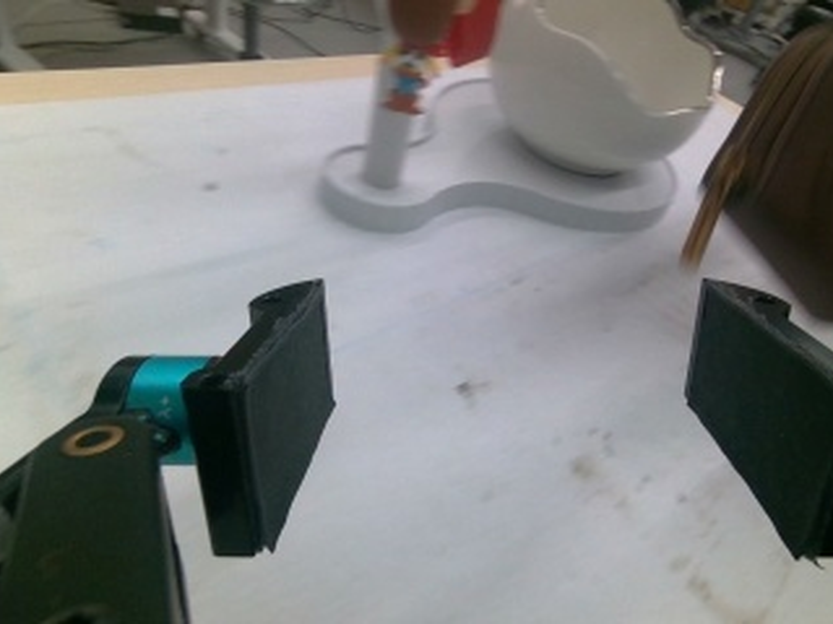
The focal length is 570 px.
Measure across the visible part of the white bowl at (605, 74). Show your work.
Physical size ≈ 12.9 cm
Edges: (495, 87), (717, 87)
Apparent size = 717 − 495 = 222 px
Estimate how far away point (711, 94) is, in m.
0.322
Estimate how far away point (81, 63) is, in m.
1.555
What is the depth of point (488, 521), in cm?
17.9
